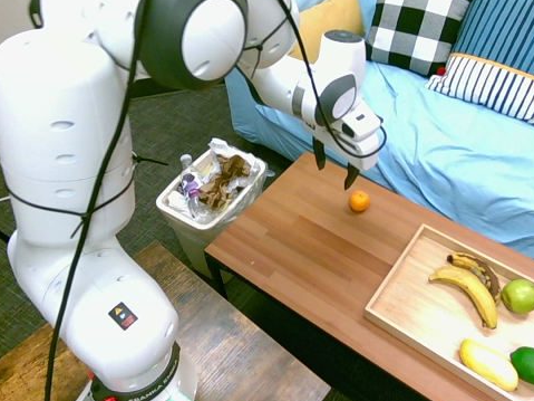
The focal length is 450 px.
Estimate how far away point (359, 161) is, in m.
0.89
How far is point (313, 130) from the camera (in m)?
0.97
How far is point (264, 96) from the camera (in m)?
0.79
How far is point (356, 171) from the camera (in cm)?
96.2
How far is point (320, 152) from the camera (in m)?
1.01
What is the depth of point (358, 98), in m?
0.84
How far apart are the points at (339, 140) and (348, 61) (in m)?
0.19
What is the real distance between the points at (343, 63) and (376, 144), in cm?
18.7
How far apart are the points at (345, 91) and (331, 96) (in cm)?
3.0
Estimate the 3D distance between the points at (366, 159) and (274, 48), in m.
0.39
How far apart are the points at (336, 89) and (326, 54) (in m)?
0.07
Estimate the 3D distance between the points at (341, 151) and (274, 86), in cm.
22.7
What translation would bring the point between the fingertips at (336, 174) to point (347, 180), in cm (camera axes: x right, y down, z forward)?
2.0, 1.3, -4.9
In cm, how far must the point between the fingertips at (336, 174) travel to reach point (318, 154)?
6.2
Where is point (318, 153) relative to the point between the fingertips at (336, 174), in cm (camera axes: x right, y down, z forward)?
-4.1, -4.8, -0.7
